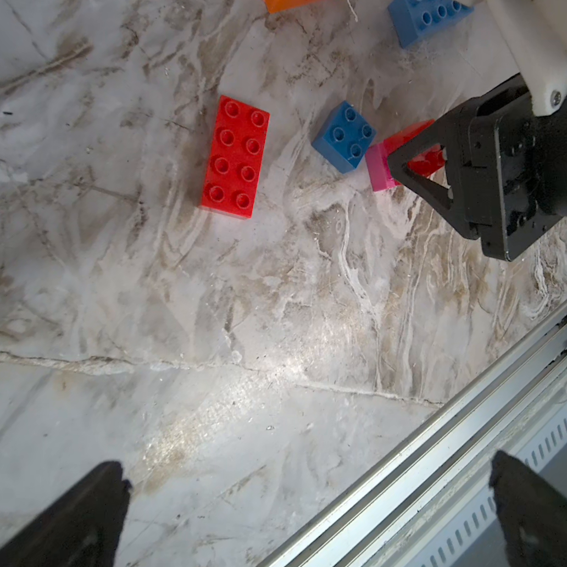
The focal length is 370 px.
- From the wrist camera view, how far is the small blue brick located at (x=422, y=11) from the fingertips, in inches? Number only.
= 11.8
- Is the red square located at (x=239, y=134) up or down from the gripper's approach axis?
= up
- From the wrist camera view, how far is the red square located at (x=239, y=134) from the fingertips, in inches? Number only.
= 7.4
